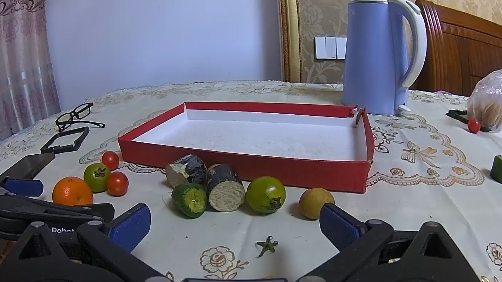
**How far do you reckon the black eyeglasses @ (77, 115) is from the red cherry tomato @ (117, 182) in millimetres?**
440

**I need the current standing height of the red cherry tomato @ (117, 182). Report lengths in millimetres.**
22

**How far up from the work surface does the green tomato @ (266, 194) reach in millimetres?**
30

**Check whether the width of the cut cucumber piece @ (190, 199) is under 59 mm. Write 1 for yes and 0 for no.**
1

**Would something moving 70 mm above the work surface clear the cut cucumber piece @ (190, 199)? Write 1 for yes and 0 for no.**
1

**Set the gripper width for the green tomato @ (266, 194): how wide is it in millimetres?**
34

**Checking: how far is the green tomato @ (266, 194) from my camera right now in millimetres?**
220

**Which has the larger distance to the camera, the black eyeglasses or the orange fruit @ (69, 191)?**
black eyeglasses

